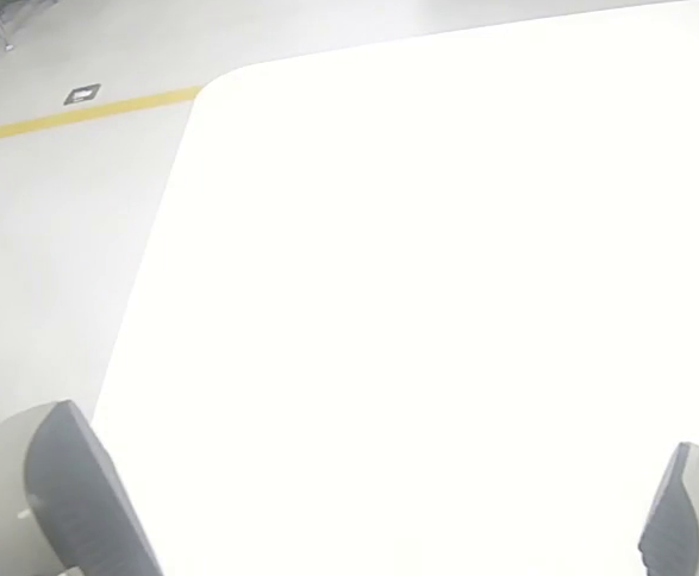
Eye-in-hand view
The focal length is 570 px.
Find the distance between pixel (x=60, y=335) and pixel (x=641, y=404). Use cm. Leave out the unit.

145.1

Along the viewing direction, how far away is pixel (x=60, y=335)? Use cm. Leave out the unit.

142.4

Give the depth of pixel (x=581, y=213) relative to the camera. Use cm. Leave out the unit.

33.3

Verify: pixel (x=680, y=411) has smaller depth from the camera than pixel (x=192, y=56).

yes

